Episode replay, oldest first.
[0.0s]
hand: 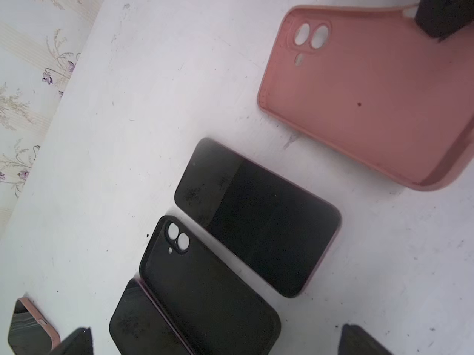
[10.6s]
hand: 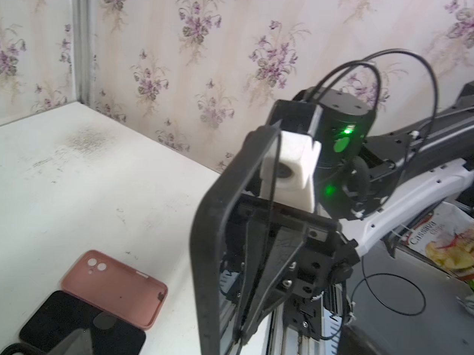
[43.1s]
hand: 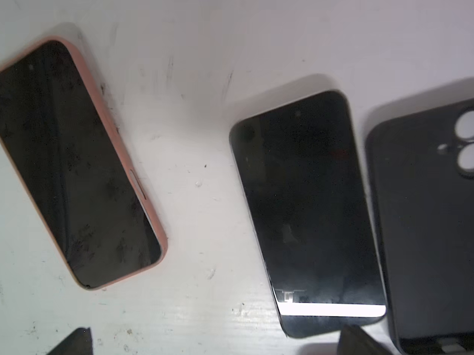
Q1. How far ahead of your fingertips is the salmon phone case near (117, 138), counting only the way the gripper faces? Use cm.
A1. about 10.0 cm

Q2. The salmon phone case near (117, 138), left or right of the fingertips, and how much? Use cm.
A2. 6.5 cm left

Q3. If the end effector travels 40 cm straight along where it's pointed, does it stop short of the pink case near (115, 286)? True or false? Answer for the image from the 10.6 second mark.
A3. false

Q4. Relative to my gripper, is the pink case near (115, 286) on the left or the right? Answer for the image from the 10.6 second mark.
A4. left

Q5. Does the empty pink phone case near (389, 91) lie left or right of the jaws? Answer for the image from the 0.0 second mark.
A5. right

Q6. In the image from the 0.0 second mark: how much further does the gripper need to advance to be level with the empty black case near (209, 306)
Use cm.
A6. about 9.6 cm

